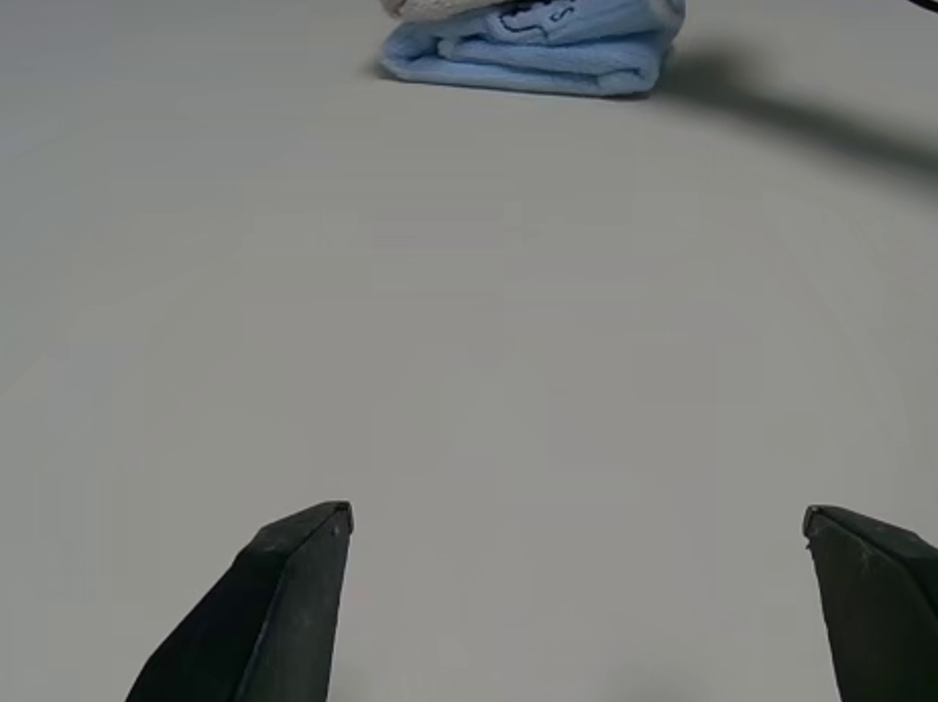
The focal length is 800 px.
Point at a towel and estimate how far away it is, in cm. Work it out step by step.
Location: (595, 39)
Edges: (426, 81), (683, 18)
Size in the image = √((683 − 426)² + (81 − 18)²) = 265 px
Physical size ≈ 16.4 cm
Distance = focal length × physical size ÷ size in the image = 800 × 16.4 ÷ 265 = 49.5 cm
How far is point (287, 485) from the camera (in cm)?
23.8
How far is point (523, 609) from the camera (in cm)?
20.7
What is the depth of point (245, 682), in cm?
7.8
